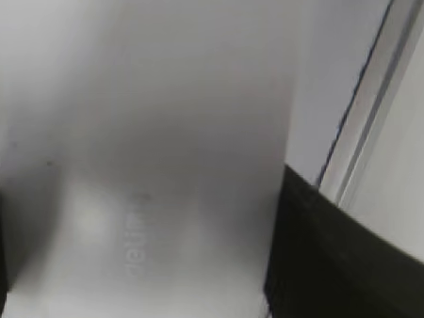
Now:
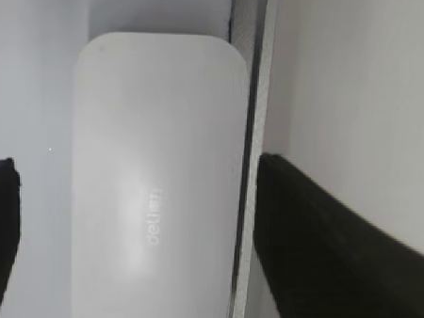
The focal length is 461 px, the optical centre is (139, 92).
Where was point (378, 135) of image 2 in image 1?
out of view
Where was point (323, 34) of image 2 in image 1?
out of view
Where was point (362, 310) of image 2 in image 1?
on the gripper
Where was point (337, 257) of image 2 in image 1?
on the gripper
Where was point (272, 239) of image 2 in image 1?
on the gripper
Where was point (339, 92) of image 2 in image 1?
out of view
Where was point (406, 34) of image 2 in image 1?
out of view
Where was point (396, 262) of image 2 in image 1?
on the gripper
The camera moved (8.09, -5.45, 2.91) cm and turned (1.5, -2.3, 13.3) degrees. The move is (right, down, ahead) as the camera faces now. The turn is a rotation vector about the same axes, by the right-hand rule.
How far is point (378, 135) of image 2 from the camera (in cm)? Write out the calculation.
Same point in image 1: out of view, so can't triangulate
Depth by eye ~ 20.1 cm
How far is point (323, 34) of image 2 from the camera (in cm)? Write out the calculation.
Same point in image 1: out of view, so can't triangulate
Depth by eye ~ 19.1 cm
